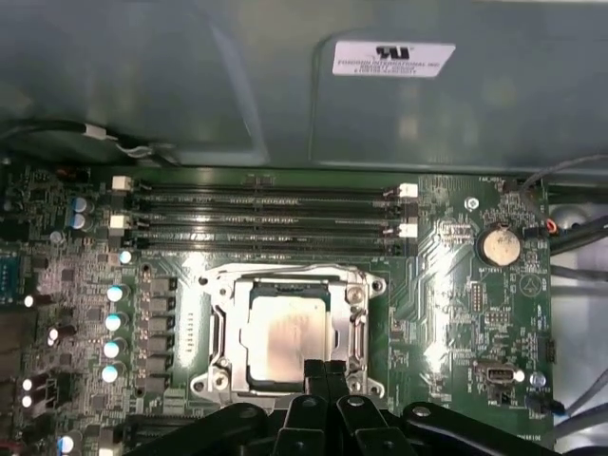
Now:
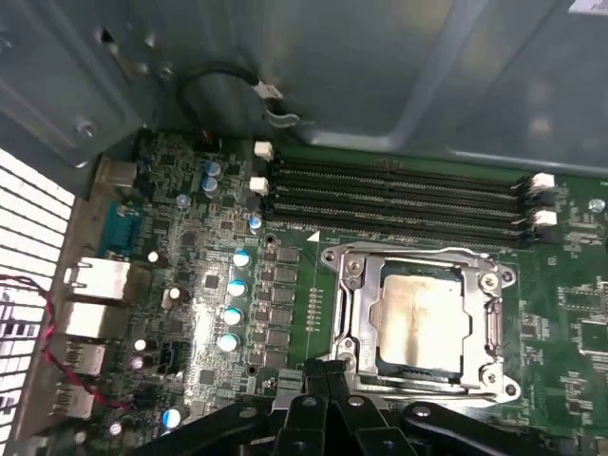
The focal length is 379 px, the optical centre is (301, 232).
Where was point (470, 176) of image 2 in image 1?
[343, 184]
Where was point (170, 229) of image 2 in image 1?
[49, 266]
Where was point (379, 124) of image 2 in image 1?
[235, 147]
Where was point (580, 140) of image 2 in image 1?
[437, 150]
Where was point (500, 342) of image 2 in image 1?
[365, 351]
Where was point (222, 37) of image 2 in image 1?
[17, 102]
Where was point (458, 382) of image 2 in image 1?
hidden
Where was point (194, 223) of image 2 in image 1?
[71, 259]
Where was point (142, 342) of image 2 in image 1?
[29, 382]
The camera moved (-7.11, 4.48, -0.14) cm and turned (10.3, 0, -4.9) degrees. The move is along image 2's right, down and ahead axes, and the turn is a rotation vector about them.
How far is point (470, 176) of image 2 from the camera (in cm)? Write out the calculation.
Match in image 1: (343, 184)
Lens distortion: small
With the camera's turn undone = (343, 184) rotated by (-10.3, 0, 4.9) degrees = (344, 256)
Parallax in x = 344 - 470 = -126 px
Pixels from centre = 344 - 301 = 43 px
Depth = (focal length * move right - pixels from centre * move ahead) / parallax = (379 * (-7.11) - 43 * (-0.14)) / (-126) = (-2694.69 - (-6.02)) / (-126) = -2688.67 / (-126) = 21.3 cm
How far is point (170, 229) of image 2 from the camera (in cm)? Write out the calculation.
Match in image 1: (49, 266)
Lens distortion: small
With the camera's turn undone = (49, 266) rotated by (-10.3, 0, 4.9) degrees = (37, 314)
Parallax in x = 37 - 170 = -133 px
Pixels from centre = 37 - 301 = -264 px
Depth = (focal length * move right - pixels from centre * move ahead) / parallax = (379 * (-7.11) - (-264) * (-0.14)) / (-133) = (-2694.69 - 36.96) / (-133) = -2731.65 / (-133) = 20.5 cm
